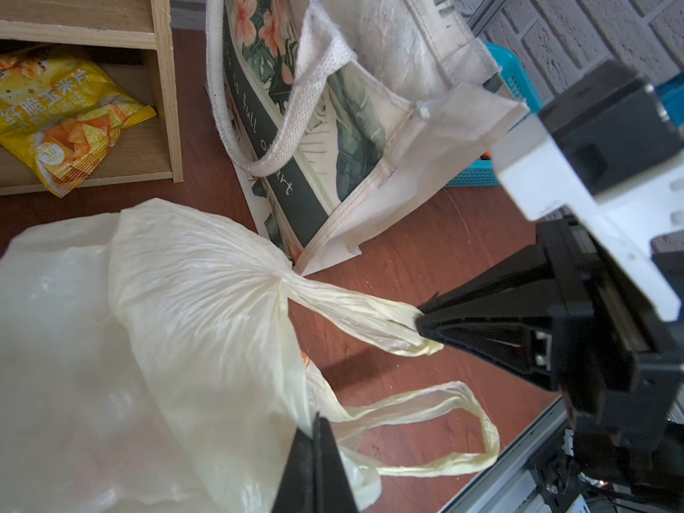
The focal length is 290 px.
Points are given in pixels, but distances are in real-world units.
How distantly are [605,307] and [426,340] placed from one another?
91 mm

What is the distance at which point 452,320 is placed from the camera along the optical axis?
18.1cm

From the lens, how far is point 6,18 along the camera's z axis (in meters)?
0.16

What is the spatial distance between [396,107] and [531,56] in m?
0.72

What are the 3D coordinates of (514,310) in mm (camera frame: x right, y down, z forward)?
(86, 26, 153)

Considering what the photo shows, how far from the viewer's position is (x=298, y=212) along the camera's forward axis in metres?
0.27

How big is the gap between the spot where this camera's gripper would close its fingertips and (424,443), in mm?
344

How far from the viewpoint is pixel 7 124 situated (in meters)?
0.25

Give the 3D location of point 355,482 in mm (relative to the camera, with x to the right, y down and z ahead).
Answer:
(6, 98, 131)

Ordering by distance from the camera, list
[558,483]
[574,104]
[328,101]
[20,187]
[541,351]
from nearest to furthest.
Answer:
[574,104]
[541,351]
[328,101]
[20,187]
[558,483]

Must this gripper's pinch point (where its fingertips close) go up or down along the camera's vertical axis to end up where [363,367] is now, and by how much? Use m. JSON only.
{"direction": "down", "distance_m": 0.079}

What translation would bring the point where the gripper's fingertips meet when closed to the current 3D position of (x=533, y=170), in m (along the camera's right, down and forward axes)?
(0.084, -0.085, 0.030)

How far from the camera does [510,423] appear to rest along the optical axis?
440 millimetres

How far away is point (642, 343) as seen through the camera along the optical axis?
0.397ft

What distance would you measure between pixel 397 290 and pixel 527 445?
0.916 ft

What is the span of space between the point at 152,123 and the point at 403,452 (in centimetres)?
48.5

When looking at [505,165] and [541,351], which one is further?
[541,351]

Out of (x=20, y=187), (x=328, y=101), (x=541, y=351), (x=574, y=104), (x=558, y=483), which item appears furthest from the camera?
(x=558, y=483)

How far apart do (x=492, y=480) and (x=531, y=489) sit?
0.07 meters

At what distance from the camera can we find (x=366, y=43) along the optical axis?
0.30 m

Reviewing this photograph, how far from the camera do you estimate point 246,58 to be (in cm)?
25.2

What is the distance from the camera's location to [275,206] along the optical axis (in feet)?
1.02

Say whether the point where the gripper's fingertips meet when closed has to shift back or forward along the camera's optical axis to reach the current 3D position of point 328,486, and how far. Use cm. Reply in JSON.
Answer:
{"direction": "back", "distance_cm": 2.7}

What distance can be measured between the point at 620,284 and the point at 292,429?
149mm

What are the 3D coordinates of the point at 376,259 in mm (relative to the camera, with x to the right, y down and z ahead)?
(49, 5, 438)

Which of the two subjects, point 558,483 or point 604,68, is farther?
point 558,483

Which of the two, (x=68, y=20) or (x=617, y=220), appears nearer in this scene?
(x=617, y=220)
